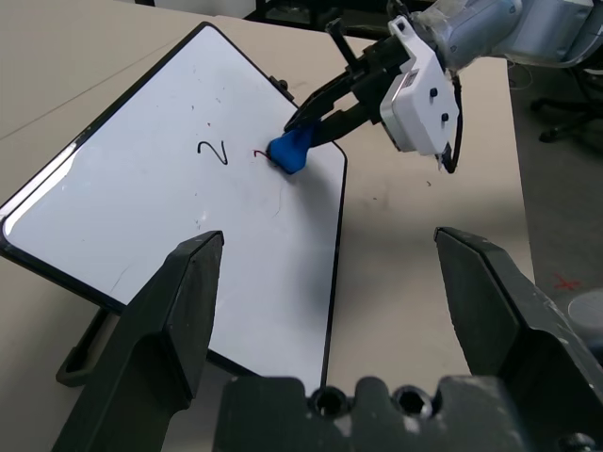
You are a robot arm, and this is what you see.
the depth at the short red stroke? Answer: around 309 mm
Can the camera see the eraser right now? Answer: yes
What is the direct line distance between the point at <584, 417> and the point at <436, 355>? Answer: around 210 mm
Checking: how far is the point at <468, 25> from my camera right now? Answer: around 271 mm
